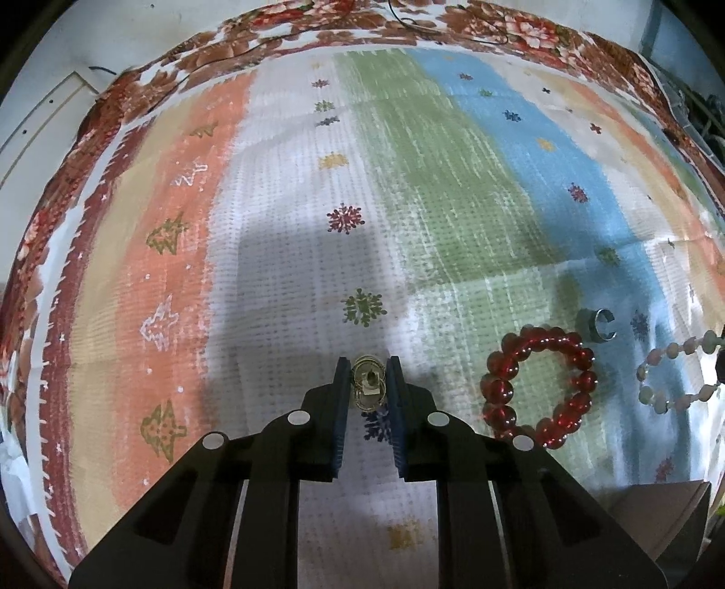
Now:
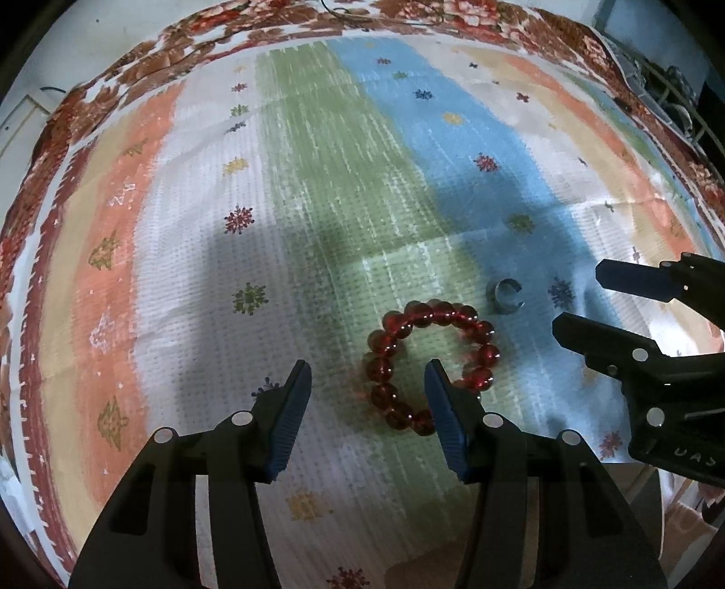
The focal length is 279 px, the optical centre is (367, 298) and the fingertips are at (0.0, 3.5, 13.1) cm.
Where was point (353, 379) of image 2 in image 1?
[472, 401]
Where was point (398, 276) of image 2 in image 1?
[516, 298]
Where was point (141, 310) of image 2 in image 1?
[217, 305]
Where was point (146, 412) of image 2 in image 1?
[214, 425]
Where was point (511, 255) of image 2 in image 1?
[605, 286]
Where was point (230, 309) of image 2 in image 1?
[339, 318]
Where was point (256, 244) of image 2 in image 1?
[367, 248]
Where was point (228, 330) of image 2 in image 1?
[334, 341]
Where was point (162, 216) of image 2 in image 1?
[245, 203]
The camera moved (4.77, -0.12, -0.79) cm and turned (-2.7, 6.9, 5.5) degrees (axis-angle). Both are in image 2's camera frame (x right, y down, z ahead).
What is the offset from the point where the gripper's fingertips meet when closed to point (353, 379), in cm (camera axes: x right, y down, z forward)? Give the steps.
In image 1: (472, 401)
Lens distortion: too large to triangulate
Estimated depth ~ 13.7 cm
Right of the camera = (x - centre x) * depth / focal length = (353 - 367) * 13.7 / 279 = -0.7 cm
Down from the camera = (y - centre y) * depth / focal length = (379 - 298) * 13.7 / 279 = 4.0 cm
Offset = (right, down, depth) - fingertips = (-0.7, 4.0, 13.7) - (0.0, 3.5, 13.1) = (-0.7, 0.5, 0.6) cm
Between the fingers? yes
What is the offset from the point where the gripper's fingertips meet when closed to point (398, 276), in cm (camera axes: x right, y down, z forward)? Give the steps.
In image 1: (516, 298)
Lens distortion: too large to triangulate
Estimated depth ~ 15.7 cm
Right of the camera = (x - centre x) * depth / focal length = (398 - 367) * 15.7 / 279 = 1.7 cm
Down from the camera = (y - centre y) * depth / focal length = (276 - 298) * 15.7 / 279 = -1.2 cm
Offset = (right, down, depth) - fingertips = (1.7, -1.2, 15.7) - (0.0, 3.5, 13.1) = (1.7, -4.7, 2.6) cm
Between the fingers? no
